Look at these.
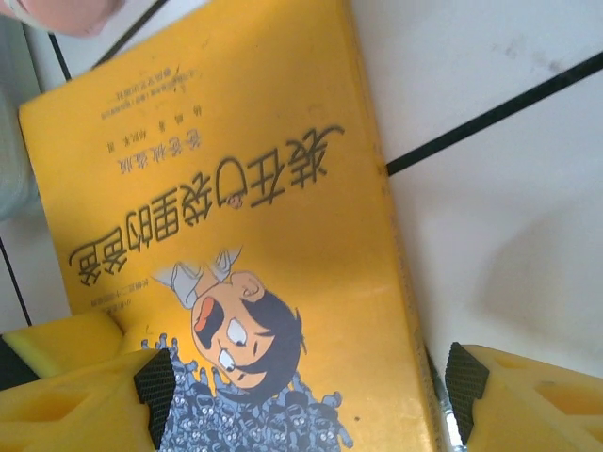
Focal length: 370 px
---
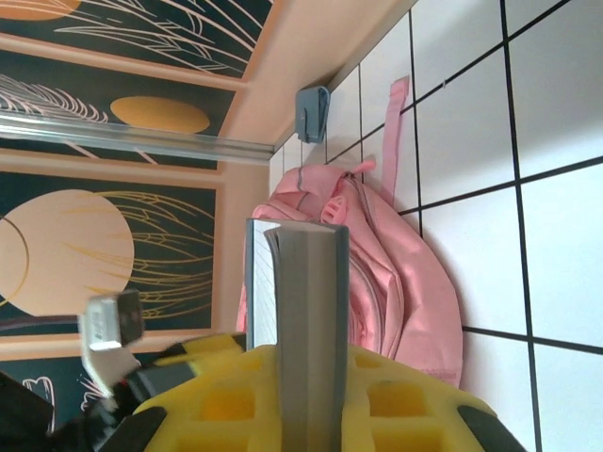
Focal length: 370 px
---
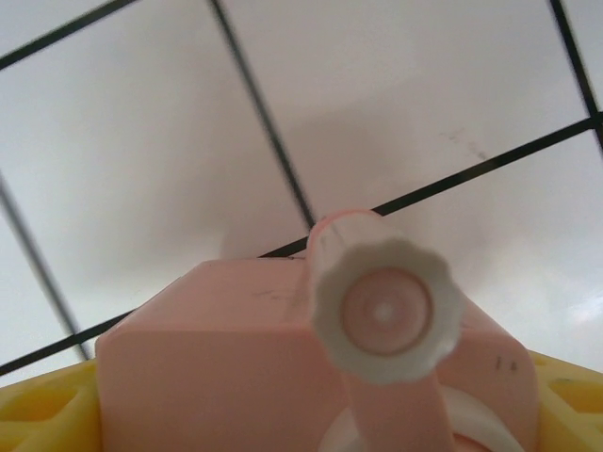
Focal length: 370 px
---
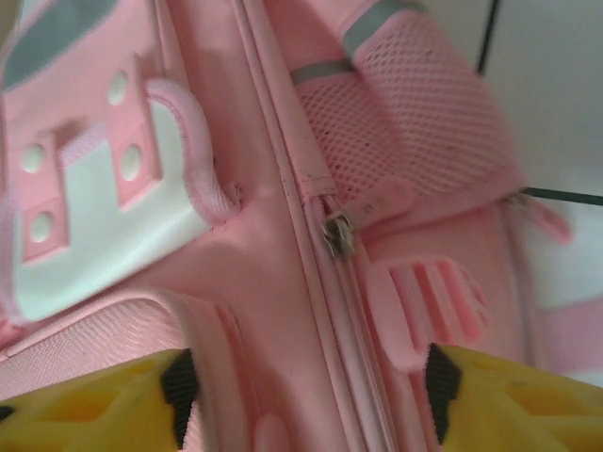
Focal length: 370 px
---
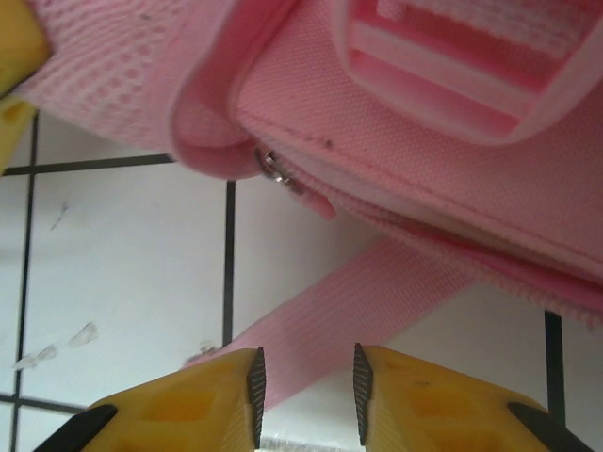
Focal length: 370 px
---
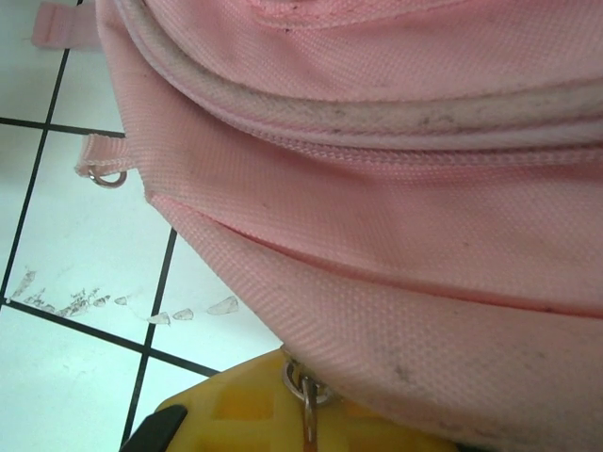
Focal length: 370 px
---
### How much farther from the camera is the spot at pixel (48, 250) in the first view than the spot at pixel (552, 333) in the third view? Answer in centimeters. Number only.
6.1

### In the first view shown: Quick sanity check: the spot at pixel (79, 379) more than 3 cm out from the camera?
Yep

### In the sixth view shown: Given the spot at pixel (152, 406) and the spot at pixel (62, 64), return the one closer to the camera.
spot at pixel (152, 406)

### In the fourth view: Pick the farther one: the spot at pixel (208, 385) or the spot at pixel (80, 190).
spot at pixel (80, 190)

